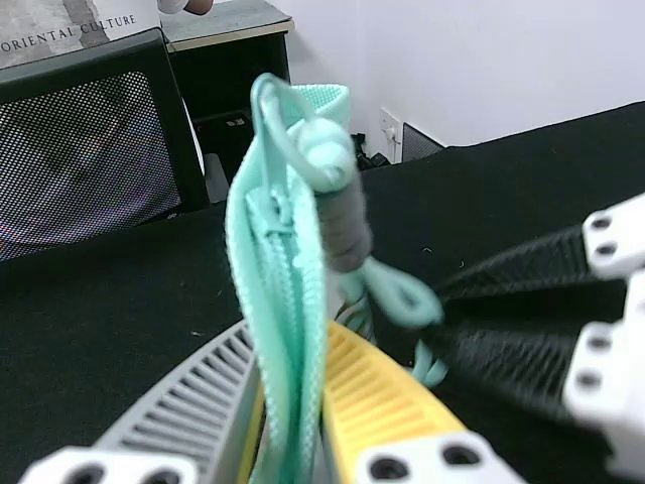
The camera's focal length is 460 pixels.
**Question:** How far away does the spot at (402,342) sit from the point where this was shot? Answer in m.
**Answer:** 0.309

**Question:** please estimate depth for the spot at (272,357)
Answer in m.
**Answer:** 0.098

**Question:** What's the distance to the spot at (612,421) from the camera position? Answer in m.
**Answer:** 0.097

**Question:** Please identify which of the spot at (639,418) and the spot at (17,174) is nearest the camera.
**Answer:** spot at (639,418)

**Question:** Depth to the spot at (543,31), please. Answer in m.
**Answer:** 0.931

